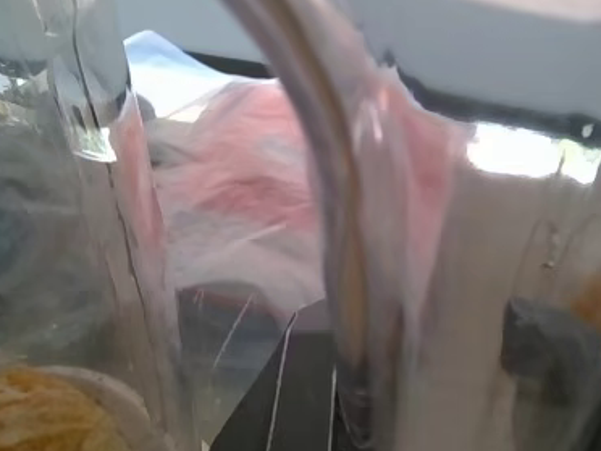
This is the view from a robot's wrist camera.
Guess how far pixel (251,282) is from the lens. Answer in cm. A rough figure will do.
29
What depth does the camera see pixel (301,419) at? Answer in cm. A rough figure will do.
6
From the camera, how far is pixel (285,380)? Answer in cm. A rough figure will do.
7
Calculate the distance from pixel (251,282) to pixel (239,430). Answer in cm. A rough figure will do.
23
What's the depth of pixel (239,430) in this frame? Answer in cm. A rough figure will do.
7
